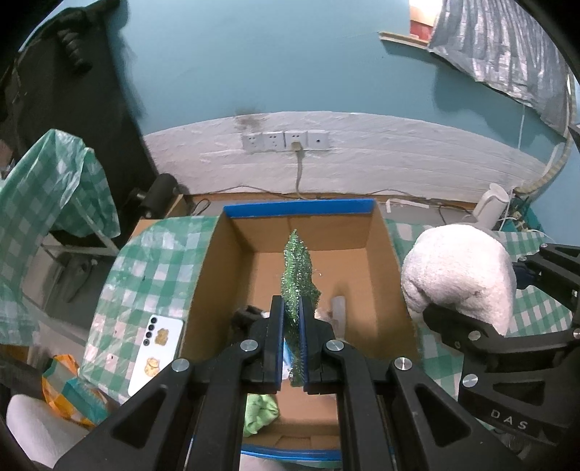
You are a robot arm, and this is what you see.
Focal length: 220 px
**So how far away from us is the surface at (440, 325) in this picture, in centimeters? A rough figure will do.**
Approx. 10 centimeters

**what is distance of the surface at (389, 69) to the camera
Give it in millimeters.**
Approx. 503 millimeters

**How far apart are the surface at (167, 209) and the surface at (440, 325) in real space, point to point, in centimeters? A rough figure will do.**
Approx. 103 centimeters

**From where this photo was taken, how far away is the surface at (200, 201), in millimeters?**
Approx. 1057 millimeters

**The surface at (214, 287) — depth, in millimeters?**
Approx. 272 millimeters

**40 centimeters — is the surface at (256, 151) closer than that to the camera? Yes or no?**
No

